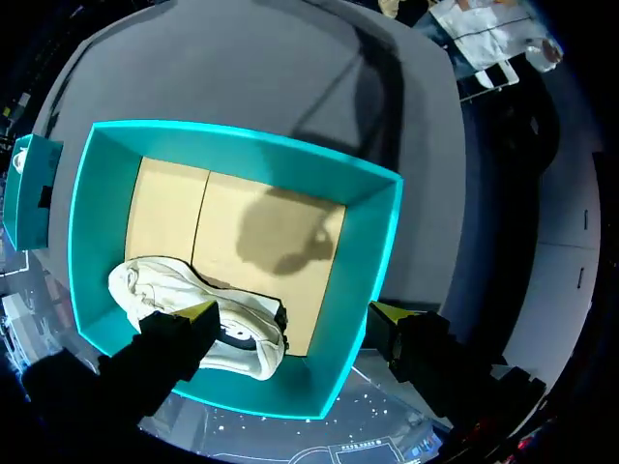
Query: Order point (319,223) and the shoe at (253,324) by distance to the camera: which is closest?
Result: the shoe at (253,324)
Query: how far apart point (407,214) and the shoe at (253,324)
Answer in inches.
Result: 11.8 inches
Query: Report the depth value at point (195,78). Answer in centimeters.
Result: 26.7 centimeters
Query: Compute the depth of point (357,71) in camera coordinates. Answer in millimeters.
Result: 305 millimeters
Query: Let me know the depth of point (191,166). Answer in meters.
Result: 0.271 meters
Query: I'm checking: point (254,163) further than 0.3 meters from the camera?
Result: no
